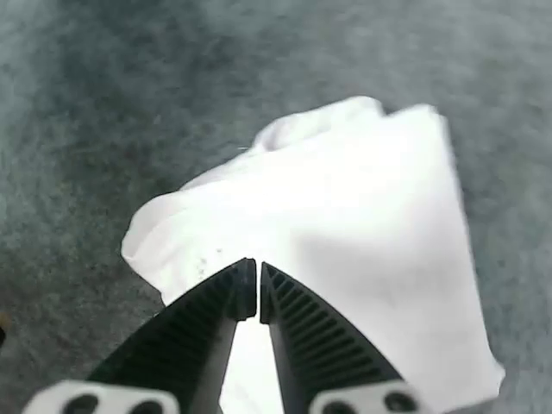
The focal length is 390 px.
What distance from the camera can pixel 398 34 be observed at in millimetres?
188

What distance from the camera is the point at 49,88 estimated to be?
0.185 metres

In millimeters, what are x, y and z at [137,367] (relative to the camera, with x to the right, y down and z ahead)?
(-28, 34, 81)

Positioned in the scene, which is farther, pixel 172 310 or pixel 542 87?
pixel 542 87

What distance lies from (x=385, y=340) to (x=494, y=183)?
0.101 meters

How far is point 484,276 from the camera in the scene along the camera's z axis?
0.218 meters

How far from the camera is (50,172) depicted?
195mm

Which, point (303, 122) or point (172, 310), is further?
point (303, 122)

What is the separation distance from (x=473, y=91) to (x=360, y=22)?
65 millimetres

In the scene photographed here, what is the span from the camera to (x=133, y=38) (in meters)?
0.181

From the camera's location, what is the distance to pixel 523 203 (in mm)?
210

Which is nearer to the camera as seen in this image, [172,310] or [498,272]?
[172,310]

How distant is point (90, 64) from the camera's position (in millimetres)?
183

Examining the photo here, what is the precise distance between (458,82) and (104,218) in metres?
0.190

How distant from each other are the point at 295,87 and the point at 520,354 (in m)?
0.204

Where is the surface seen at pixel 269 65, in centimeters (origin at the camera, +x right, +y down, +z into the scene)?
(-0.1, -6.6, 18.8)

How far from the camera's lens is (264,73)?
0.620ft
